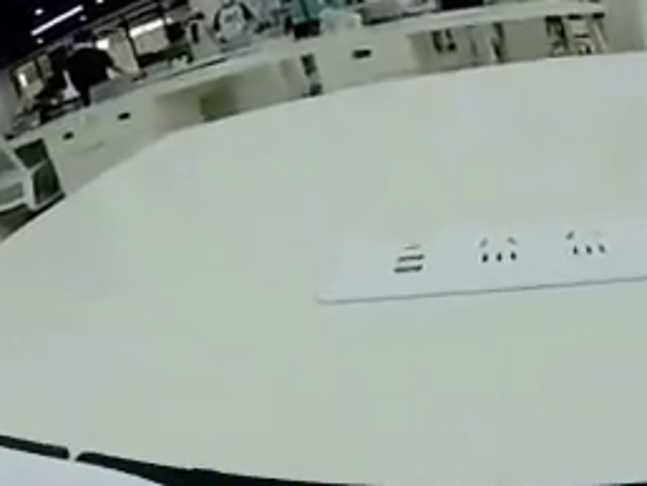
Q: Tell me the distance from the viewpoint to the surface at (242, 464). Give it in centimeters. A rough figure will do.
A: 15 cm
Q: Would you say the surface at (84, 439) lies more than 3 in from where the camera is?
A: yes
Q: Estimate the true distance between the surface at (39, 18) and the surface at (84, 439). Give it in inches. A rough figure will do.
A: 239 in
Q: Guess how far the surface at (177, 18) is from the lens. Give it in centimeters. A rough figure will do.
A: 521 cm
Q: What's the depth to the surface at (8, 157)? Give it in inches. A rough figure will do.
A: 104 in
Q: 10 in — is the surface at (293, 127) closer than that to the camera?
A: no
